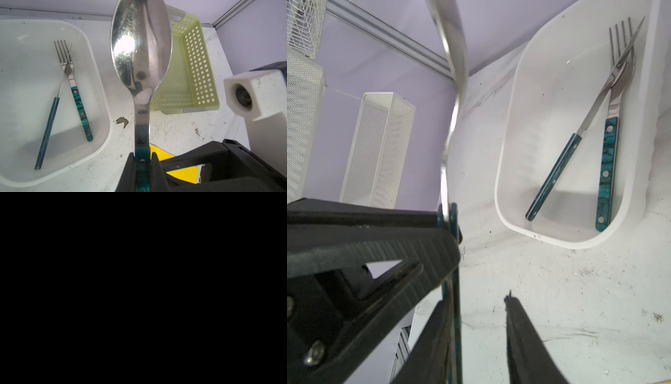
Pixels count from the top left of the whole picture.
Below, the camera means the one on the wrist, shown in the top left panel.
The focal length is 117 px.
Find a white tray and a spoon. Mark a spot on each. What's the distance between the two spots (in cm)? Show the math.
White tray: at (15, 80), depth ≈ 22.5 cm
Spoon: at (140, 50), depth ≈ 8.5 cm
Gap across the image ≈ 24.3 cm
Depth gap = 22.5 − 8.5 = 14.0 cm
Total distance = √(gap across the image² + depth gap²) = √(24.3² + 14.0²) = 28.0 cm
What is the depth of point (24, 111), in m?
0.220
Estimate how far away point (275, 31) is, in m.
0.464
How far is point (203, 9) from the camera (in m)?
0.492
